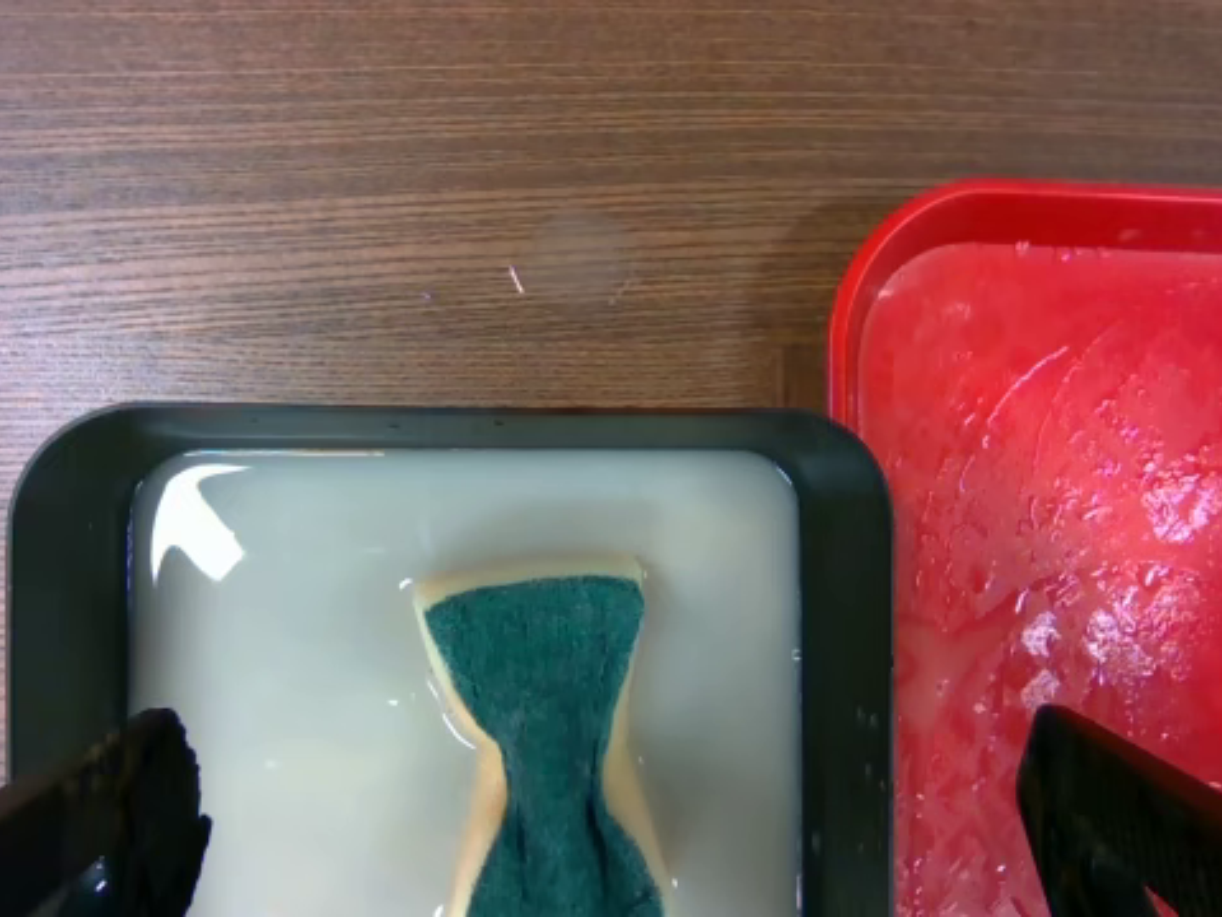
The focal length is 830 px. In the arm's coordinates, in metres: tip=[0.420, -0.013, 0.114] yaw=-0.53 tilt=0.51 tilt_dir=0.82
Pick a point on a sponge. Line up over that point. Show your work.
Sponge: at (533, 625)
Spot straight below the gripper: (553, 628)
Gap right in the image ~ -0.004 m
Gap up in the image ~ 0.001 m
Image right, in the arm's axes = (cos(yaw), sin(yaw)) = (cos(-0.53), sin(-0.53)) = (0.863, -0.506)
Image up, in the arm's axes = (-sin(yaw), cos(yaw)) = (0.506, 0.863)
Move = gap right * image right + gap up * image up = -0.004 * (0.863, -0.506) + 0.001 * (0.506, 0.863) = (-0.003, 0.003) m
Goal = tip + move = (0.420, -0.013) + (-0.003, 0.003) = (0.417, -0.010) m
Distance to move = sqrt((-0.003)**2 + 0.003**2) = 0.004 m
Lined up before moving (within 0.02 m)? 0.004 < 0.02, so yes
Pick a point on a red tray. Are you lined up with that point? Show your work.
Red tray: at (1126, 360)
Spot straight below the gripper: (553, 628)
Gap right in the image ~ 0.168 m
Gap up in the image ~ 0.072 m
Image right, in the arm's axes = (cos(yaw), sin(yaw)) = (cos(-0.53), sin(-0.53)) = (0.863, -0.506)
Image up, in the arm's axes = (-sin(yaw), cos(yaw)) = (0.506, 0.863)
Move = gap right * image right + gap up * image up = 0.168 * (0.863, -0.506) + 0.072 * (0.506, 0.863) = (0.181, -0.023) m
Goal = tip + move = (0.420, -0.013) + (0.181, -0.023) = (0.601, -0.036) m
Distance to move = sqrt(0.181**2 + (-0.023)**2) = 0.182 m
Lined up (within 0.02 m)? 0.182 >= 0.02, so no
